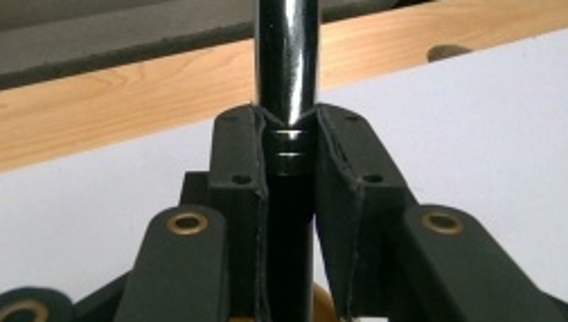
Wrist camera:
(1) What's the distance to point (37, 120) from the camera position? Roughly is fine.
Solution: 30 cm
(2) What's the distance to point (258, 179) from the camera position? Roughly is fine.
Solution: 8 cm
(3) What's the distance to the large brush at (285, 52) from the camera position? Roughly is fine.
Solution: 9 cm
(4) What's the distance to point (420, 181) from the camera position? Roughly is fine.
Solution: 28 cm
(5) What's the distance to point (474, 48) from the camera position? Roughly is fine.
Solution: 41 cm
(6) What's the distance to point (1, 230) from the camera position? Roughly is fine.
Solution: 23 cm
